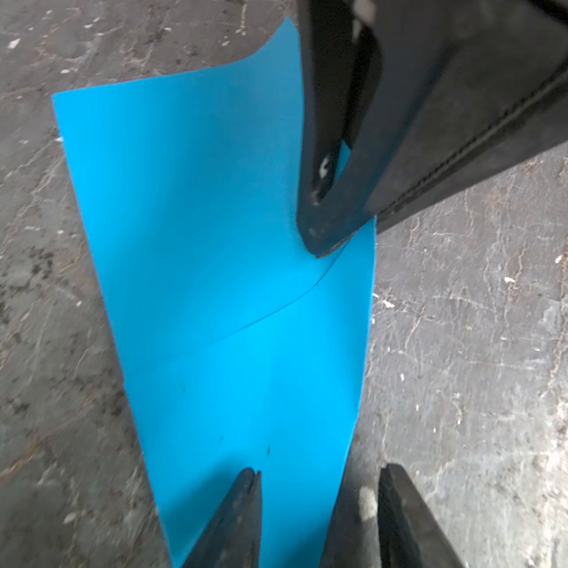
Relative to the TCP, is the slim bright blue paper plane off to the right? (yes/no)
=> no
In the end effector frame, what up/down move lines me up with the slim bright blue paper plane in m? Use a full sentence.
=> Looking through the wrist camera, the vertical separation between the gripper's forward line and the slim bright blue paper plane is 0.019 meters up.
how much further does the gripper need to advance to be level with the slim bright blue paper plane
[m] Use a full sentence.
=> Only counting the approach direction, the slim bright blue paper plane is forward of the fingertip plane by 0.049 meters.
